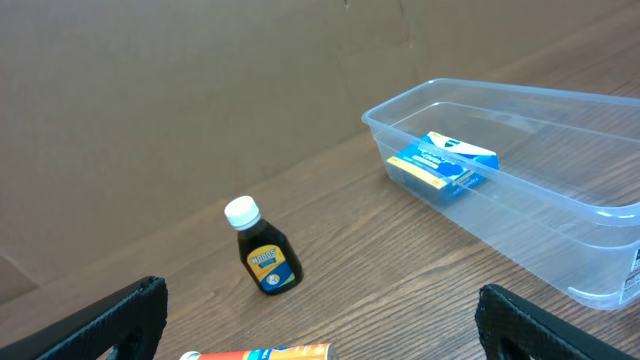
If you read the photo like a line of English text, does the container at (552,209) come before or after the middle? after
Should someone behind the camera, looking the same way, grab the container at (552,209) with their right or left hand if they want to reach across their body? left
